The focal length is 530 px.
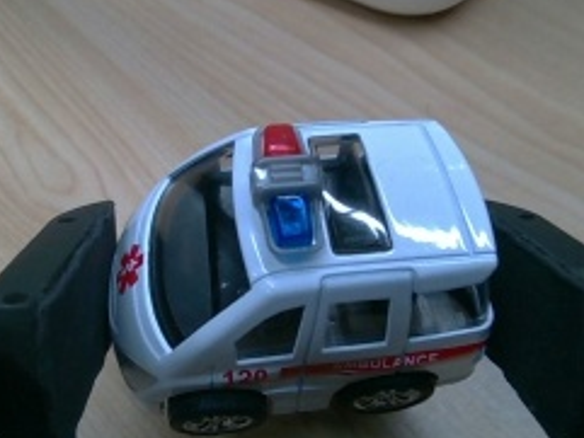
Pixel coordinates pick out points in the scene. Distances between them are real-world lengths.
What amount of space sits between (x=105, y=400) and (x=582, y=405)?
93 mm

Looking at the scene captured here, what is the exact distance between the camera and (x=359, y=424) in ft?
0.40

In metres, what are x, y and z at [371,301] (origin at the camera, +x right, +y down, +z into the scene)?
(0.011, 0.012, 0.076)

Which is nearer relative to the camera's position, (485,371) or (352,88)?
(485,371)

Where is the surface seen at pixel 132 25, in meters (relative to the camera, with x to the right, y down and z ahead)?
(-0.060, -0.072, 0.188)

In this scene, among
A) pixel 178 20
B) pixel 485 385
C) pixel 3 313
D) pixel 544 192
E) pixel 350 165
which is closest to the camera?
pixel 3 313

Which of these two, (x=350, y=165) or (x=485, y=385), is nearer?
(x=350, y=165)

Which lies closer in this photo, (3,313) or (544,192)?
(3,313)

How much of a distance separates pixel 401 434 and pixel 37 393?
0.08 metres

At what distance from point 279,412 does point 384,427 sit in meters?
0.04

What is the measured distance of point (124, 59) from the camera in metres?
0.18

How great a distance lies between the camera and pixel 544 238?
0.277ft

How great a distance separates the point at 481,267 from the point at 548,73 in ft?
0.47

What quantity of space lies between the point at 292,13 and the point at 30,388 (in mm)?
172

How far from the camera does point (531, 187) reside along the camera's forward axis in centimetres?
16.2

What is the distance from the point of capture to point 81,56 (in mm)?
177

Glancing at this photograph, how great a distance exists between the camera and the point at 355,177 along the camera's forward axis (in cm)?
8.2

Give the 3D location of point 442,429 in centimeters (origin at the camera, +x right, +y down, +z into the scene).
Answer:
(3.3, 4.7, 12.2)

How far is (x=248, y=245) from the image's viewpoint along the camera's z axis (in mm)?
73

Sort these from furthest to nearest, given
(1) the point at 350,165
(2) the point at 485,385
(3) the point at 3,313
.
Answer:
1. (2) the point at 485,385
2. (1) the point at 350,165
3. (3) the point at 3,313

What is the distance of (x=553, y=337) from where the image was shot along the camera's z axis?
3.04 inches

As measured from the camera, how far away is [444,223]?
7.9cm

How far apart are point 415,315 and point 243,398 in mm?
28
